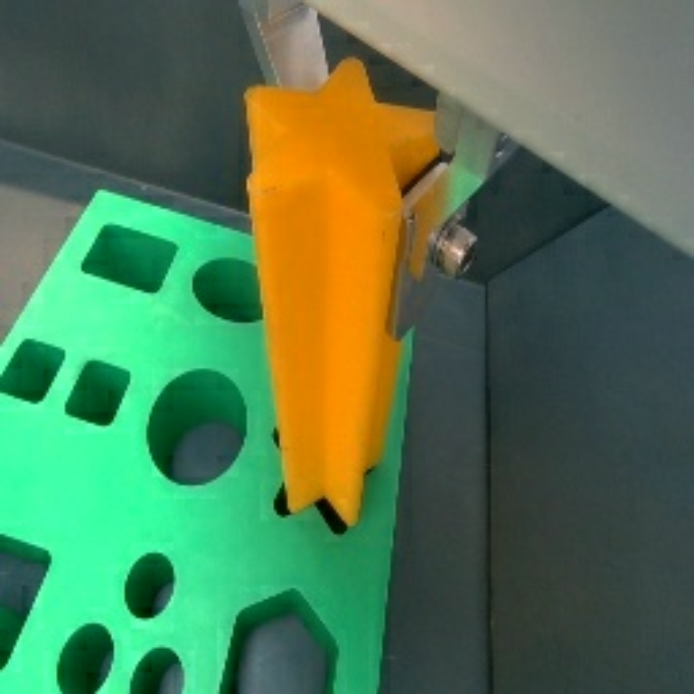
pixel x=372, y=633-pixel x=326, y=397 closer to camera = Pixel x=326, y=397.
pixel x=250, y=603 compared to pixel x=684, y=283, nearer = Pixel x=250, y=603.
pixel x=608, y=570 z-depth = 21.7 centimetres.
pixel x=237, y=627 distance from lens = 19.8 centimetres.
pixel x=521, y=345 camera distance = 31.3 centimetres.
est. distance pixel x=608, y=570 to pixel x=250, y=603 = 18.2 centimetres.
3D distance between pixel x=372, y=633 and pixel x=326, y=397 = 9.9 centimetres.
